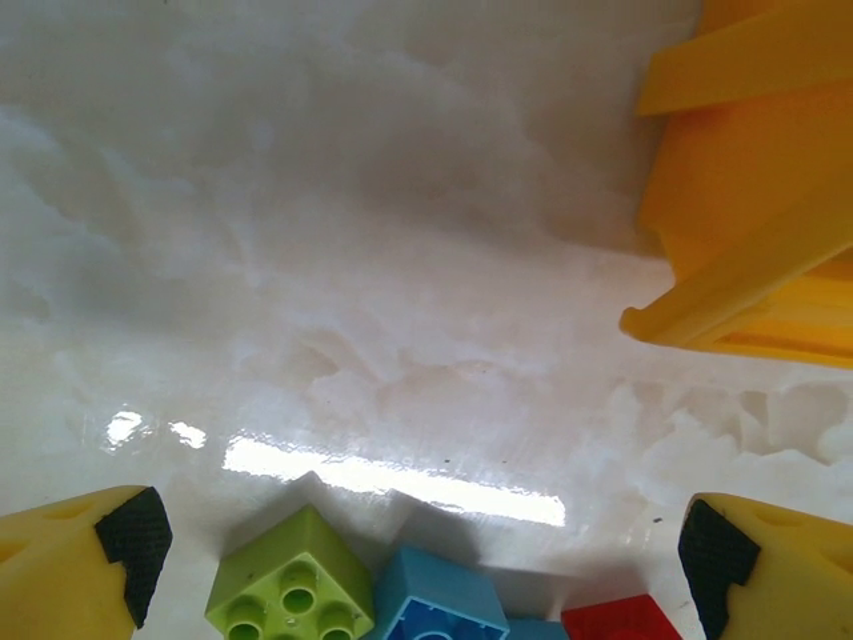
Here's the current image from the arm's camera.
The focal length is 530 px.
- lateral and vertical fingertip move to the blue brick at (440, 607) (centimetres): right: 0.5, then down: 5.1
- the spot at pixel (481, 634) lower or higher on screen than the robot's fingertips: lower
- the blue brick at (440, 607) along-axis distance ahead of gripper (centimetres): 1.9
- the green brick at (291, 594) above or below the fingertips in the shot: below
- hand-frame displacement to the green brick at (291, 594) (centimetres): left: 3.3, then down: 4.6, then forward: 1.8
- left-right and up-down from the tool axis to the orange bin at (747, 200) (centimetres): right: 6.1, then up: 5.0
